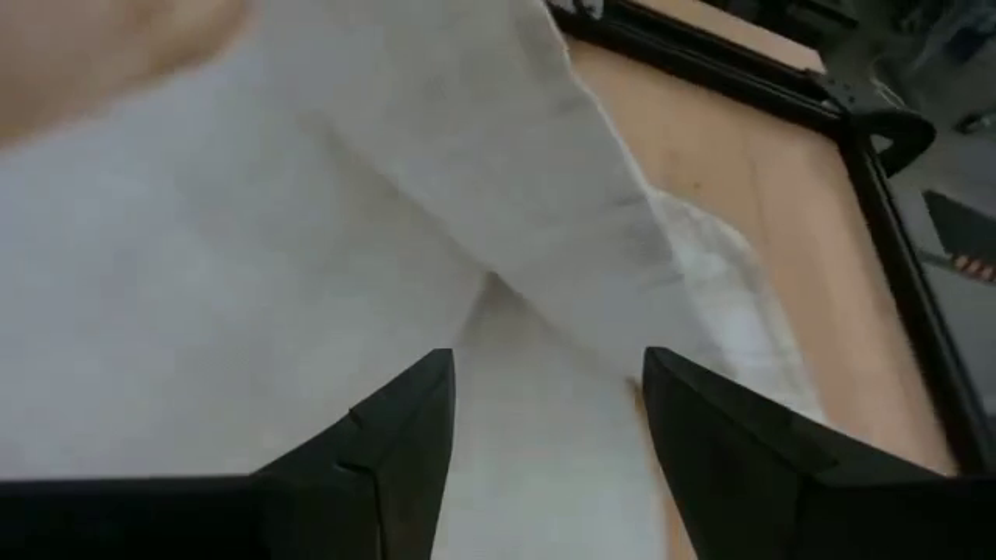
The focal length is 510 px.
**What's the depth of the cloth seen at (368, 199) in this frame?**
293 mm

**what sideways move puts the gripper in line with the cloth?**
88 mm to the left

